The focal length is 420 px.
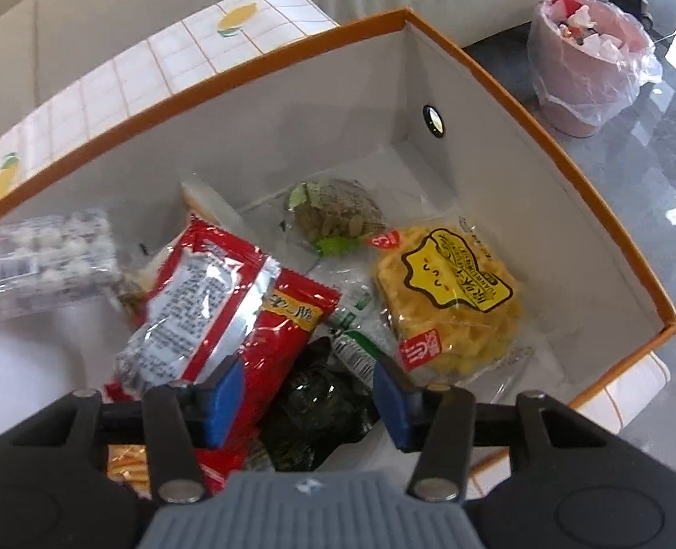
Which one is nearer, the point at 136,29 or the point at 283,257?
the point at 283,257

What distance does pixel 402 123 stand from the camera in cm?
29.0

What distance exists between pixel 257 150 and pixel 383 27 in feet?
0.35

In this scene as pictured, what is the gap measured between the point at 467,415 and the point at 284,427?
0.15 m

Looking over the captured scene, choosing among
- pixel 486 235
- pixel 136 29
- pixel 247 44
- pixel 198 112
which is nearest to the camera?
pixel 198 112

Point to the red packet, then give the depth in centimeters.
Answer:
(224, 302), 20.4 centimeters

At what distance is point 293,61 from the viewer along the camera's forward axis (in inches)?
8.45

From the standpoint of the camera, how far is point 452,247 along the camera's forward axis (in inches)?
9.02

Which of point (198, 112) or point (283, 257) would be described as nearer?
point (198, 112)

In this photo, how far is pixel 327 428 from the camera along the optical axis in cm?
21.6

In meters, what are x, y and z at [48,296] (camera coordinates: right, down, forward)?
(-0.150, 0.012, 0.189)

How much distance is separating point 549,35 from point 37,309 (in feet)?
2.66

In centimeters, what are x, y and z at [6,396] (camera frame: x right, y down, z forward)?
(-17.4, 6.7, 17.3)

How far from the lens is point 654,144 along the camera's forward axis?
0.77 meters

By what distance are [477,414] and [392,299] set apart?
0.12 metres

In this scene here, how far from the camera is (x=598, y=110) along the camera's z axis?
0.64 m

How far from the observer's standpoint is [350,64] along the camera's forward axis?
23.2cm

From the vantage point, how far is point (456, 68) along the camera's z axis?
203 millimetres
